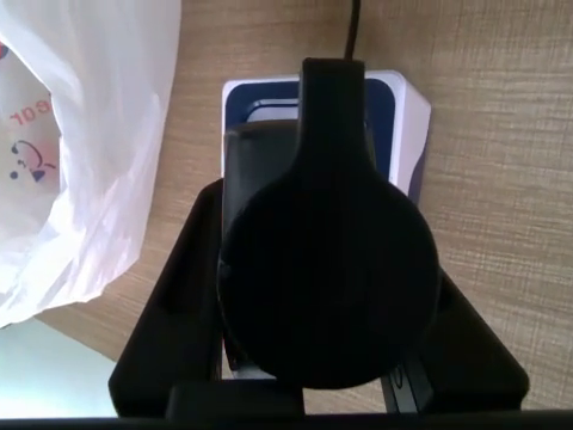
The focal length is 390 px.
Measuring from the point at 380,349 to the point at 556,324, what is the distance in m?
0.178

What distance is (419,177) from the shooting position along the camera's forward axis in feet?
0.711

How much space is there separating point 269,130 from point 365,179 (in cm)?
3.6

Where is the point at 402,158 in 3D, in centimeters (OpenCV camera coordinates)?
(5.3, -2.6, 18.6)

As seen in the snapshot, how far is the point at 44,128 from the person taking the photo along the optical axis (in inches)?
13.09

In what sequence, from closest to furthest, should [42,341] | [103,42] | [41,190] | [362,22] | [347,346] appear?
[347,346] < [103,42] < [362,22] < [41,190] < [42,341]

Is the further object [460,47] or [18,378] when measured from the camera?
[18,378]

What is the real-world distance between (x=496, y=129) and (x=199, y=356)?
196mm

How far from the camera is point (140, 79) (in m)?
0.218

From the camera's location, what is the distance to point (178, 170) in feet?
0.978

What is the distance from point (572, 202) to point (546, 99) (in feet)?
0.166

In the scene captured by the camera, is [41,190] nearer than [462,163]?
No

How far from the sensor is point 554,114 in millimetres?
196

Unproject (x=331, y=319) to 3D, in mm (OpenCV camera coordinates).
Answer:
(7, 16, 61)

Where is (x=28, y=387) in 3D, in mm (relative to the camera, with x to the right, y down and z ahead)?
(-1217, 815, 1732)

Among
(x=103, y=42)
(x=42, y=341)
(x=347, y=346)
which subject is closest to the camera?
(x=347, y=346)

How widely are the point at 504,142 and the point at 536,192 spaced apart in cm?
2.9

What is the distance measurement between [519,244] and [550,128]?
0.188 feet

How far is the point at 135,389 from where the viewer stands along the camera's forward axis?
63mm

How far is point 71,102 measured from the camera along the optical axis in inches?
6.75

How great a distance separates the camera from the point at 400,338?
0.206ft

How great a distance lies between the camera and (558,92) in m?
0.196

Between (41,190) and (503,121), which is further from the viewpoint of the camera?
(41,190)
